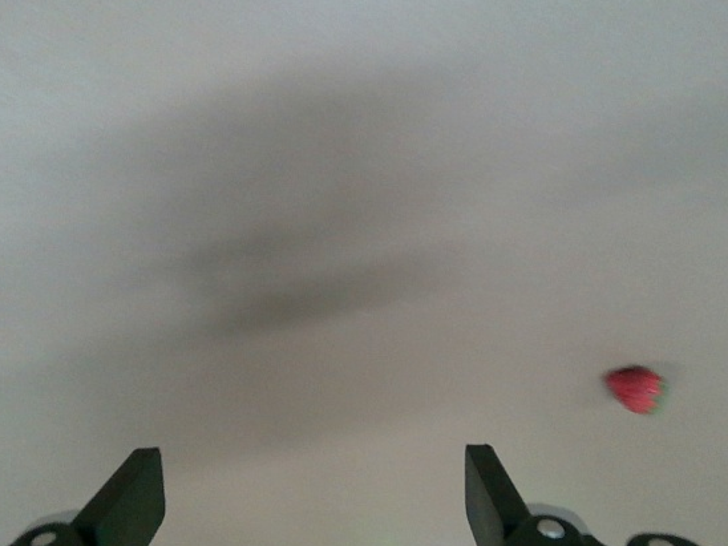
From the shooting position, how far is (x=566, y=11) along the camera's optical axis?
10.71 inches

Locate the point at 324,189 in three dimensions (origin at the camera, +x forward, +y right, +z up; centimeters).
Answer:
(31.8, -2.4, 5.2)

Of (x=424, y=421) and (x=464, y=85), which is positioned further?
(x=424, y=421)

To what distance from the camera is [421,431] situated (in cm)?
41.3

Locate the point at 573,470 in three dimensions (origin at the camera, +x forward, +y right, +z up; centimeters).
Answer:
(43.2, 17.4, -16.5)

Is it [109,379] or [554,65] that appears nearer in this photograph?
[554,65]

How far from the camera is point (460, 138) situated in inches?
11.97

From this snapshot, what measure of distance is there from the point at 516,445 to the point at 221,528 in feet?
0.910

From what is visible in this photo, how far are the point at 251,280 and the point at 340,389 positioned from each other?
0.112 metres

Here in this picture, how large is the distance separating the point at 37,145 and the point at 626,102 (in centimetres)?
34.9

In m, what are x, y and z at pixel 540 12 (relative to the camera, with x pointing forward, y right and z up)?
(0.272, 0.093, 0.138)

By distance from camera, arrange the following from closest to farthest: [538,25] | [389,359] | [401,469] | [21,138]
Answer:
[538,25] → [21,138] → [389,359] → [401,469]

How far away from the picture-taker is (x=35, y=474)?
1.442ft

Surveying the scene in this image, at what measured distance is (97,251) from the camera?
1.113ft

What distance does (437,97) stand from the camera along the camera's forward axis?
0.960ft

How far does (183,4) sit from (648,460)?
471 millimetres

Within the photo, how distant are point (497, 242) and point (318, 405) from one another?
0.186 m

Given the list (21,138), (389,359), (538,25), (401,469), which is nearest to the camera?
(538,25)

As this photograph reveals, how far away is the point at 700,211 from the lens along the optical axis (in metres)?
0.325

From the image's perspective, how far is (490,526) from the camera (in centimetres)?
12.2

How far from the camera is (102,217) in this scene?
0.328 m

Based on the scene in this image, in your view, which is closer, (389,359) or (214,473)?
(389,359)

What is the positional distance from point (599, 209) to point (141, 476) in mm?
296
